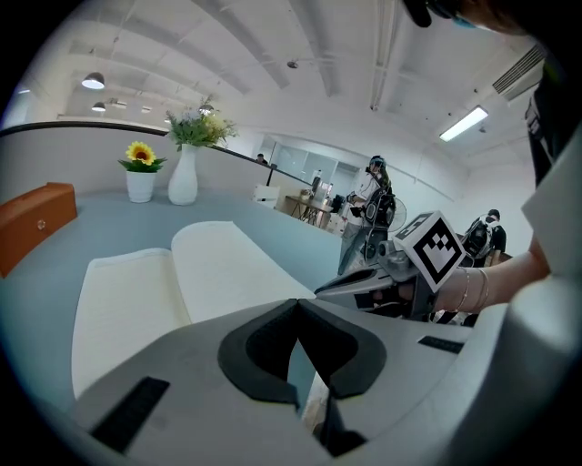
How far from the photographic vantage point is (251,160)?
0.960 meters

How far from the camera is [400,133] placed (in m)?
2.305

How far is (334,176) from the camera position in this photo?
3.500m

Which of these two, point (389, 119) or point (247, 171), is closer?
point (247, 171)

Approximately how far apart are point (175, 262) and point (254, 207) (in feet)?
1.598

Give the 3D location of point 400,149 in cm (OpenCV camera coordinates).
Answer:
(247.2, -190.9, 240.8)

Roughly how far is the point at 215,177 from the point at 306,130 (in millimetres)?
3319

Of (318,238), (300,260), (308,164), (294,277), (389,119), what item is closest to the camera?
(294,277)

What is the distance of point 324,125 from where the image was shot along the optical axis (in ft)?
9.372

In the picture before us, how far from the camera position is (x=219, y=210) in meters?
0.447

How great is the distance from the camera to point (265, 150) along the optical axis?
3.916m

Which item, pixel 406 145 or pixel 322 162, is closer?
pixel 406 145

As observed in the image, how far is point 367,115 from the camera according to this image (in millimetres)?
2452

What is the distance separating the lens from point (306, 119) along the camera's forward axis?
116.34 inches

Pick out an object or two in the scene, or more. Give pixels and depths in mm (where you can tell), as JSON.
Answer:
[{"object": "small sunflower pot", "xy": [139, 181]}, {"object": "white vase", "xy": [184, 177], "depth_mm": 355}]

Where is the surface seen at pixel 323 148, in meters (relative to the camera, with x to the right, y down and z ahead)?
(0.800, -2.249, 3.325)

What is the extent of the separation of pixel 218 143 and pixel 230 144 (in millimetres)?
4647

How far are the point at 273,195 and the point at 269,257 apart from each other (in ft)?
3.129
